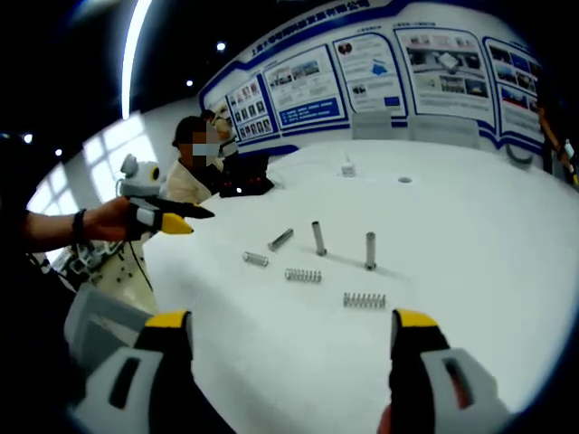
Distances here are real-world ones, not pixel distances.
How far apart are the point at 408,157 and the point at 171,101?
4.833 m

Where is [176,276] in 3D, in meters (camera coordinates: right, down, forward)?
(-0.247, 0.111, 0.341)

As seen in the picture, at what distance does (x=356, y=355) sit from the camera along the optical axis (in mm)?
150

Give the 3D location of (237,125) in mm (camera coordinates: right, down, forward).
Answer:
(-1069, -1919, 3223)

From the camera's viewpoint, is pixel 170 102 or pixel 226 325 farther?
pixel 170 102

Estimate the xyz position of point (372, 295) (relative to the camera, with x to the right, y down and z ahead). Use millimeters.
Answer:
(98, 87, 208)

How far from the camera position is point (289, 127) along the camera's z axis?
8.465 feet

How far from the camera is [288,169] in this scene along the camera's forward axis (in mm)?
773

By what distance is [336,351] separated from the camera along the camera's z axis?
0.162 meters

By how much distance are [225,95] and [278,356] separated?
4.018m

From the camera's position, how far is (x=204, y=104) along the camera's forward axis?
3465mm

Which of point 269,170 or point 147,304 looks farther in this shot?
point 147,304

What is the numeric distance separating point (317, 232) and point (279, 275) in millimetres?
86

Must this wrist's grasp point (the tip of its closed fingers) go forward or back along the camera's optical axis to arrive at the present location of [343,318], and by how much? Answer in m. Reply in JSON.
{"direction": "forward", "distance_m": 0.068}

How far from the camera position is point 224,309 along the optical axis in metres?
0.245

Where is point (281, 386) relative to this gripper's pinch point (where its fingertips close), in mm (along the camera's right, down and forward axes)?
(-15, 102, 14)

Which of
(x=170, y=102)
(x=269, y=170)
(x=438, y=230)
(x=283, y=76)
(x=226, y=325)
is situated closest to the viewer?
(x=226, y=325)

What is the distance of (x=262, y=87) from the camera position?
2.375m

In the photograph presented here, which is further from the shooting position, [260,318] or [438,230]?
[438,230]

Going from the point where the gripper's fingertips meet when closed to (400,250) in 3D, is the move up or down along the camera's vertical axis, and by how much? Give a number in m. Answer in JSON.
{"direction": "up", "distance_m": 0.023}

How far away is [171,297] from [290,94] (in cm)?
274.4

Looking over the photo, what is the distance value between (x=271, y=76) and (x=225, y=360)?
10.113 feet

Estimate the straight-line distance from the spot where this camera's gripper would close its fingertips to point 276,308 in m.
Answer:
0.118

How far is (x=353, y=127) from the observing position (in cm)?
177.4

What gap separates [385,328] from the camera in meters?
0.165

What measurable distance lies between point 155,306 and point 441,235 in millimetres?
1977

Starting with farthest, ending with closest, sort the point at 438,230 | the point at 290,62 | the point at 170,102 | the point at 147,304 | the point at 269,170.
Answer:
the point at 170,102, the point at 290,62, the point at 147,304, the point at 269,170, the point at 438,230
